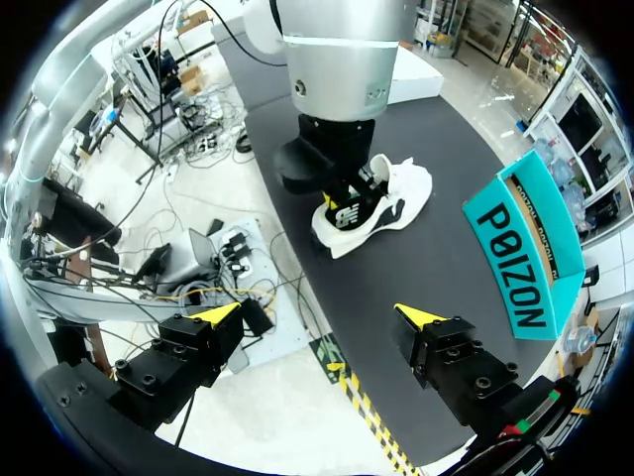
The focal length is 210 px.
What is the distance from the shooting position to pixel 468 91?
1.671 m

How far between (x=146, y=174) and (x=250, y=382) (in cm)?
205.3

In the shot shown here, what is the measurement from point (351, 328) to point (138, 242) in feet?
6.242

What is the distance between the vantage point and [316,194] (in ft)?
1.527

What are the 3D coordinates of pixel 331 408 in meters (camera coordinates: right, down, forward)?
(0.076, 1.027, 0.922)

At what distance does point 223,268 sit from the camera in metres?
1.080

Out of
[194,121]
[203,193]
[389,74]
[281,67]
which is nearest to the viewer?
[389,74]

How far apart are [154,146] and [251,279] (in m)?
1.556

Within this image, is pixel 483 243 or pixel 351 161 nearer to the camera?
pixel 351 161

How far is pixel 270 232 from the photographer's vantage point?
48.60 inches

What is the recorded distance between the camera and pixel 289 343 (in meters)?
0.975

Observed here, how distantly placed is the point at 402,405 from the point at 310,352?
812 mm

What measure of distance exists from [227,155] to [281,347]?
142.7 cm

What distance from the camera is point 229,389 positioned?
976 mm

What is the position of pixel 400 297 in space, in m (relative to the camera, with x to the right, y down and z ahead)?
(0.165, 0.129, 0.386)

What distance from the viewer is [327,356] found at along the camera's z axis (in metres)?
1.030

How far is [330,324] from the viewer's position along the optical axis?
385 millimetres

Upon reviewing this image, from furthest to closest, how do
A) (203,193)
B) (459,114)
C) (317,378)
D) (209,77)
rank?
(209,77) > (203,193) > (317,378) > (459,114)

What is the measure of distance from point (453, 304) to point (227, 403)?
1427 mm

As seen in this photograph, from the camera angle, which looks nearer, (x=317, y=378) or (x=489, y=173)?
(x=489, y=173)

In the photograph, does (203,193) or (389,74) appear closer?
(389,74)

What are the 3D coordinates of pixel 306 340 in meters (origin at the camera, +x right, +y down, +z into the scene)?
(-0.062, 0.548, 0.979)

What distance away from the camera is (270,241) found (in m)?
1.209
